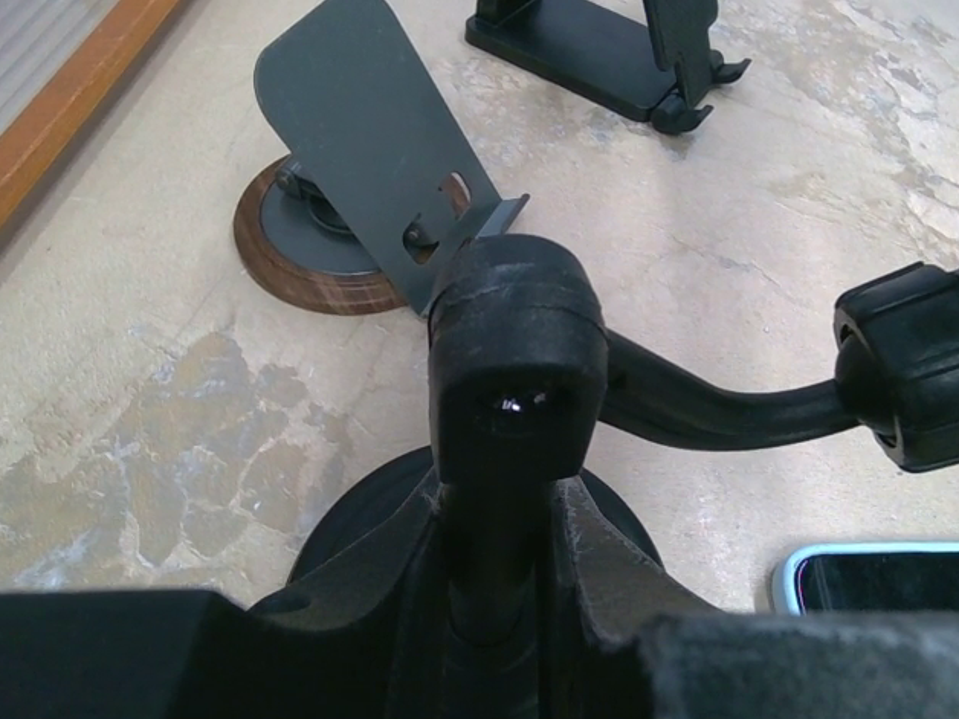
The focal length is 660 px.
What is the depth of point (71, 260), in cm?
24.4
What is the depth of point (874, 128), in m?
0.352
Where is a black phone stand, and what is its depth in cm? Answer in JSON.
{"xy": [640, 69], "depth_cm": 33.8}
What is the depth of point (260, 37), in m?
0.331
